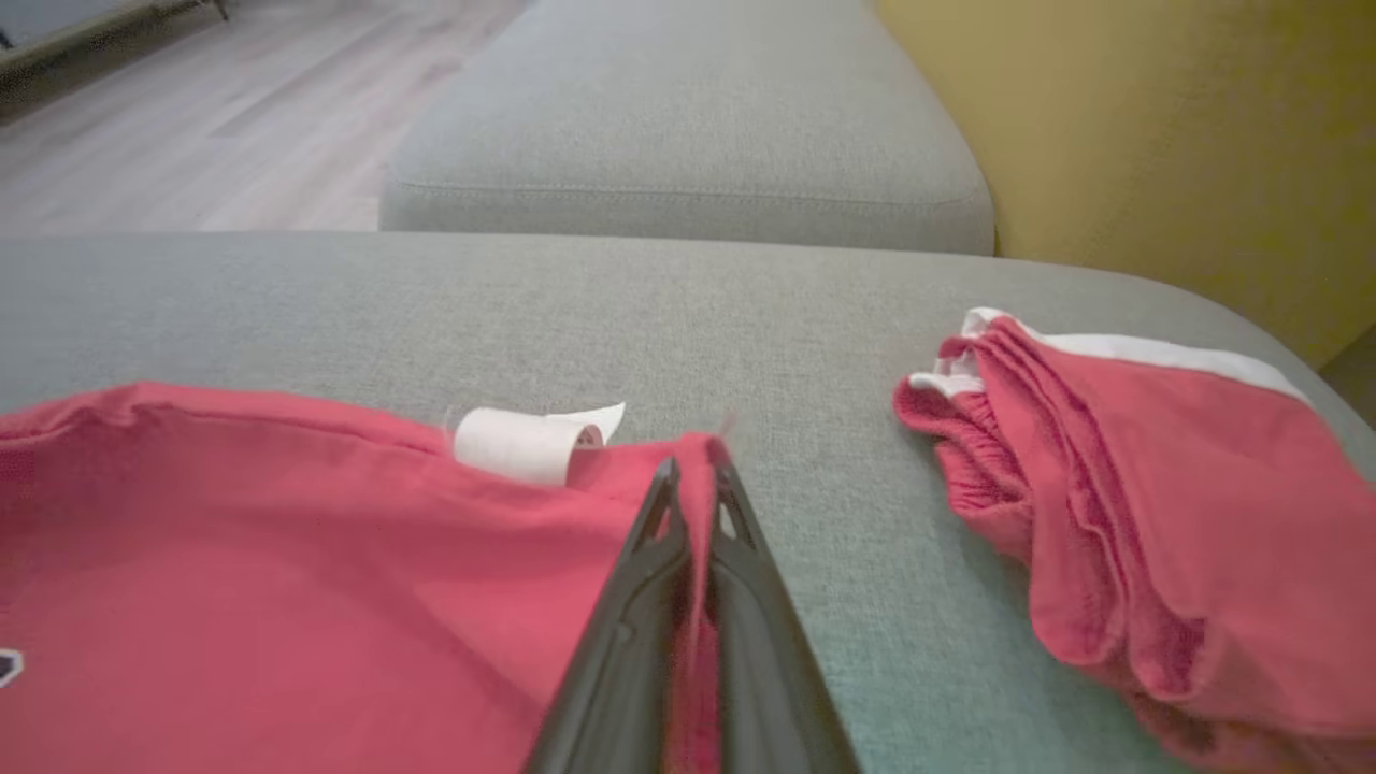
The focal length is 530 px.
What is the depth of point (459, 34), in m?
1.835
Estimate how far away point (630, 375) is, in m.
0.217
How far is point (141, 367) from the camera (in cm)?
21.5
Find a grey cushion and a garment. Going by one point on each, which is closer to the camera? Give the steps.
Grey cushion: pixel (685, 119), depth ≈ 44.9 cm
Garment: pixel (1154, 476), depth ≈ 13.3 cm
Comparison: 13.3 < 44.9
Answer: garment
